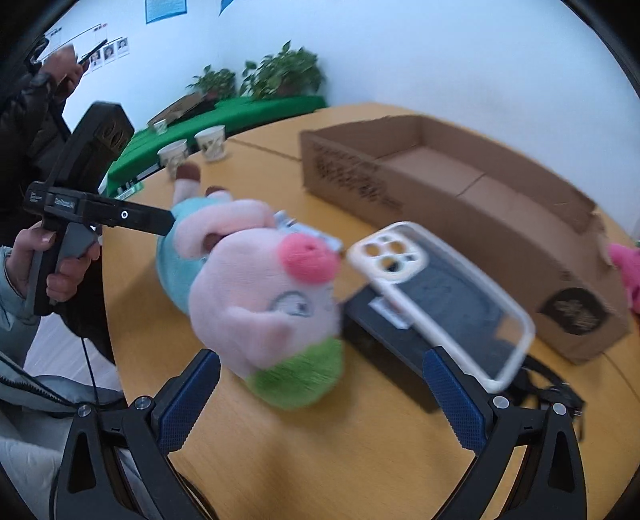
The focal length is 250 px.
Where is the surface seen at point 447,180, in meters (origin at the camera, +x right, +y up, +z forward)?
(0.211, 0.162, 0.347)

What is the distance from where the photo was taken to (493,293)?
15.2cm

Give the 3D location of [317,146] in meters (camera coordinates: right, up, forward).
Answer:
(-0.003, 0.151, 0.255)

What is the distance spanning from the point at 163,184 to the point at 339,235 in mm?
421

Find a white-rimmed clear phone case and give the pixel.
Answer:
(432,296)

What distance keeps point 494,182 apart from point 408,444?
46.8cm

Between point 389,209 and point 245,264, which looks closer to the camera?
point 245,264

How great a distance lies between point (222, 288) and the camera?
0.384 feet

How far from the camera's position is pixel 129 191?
439 millimetres

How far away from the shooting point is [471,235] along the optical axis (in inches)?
6.92

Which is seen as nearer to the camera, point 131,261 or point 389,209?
point 389,209

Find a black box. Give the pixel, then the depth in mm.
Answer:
[383, 343], 149 mm

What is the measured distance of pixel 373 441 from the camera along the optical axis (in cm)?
13.6

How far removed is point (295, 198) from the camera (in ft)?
1.081

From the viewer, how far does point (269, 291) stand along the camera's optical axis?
116 millimetres

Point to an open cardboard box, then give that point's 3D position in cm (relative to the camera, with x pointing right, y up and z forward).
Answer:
(459, 208), at (11.3, 5.6, 17.1)

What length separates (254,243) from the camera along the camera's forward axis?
11.8 cm

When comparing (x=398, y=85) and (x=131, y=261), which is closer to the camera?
(x=131, y=261)

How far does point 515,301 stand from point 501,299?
0.044m
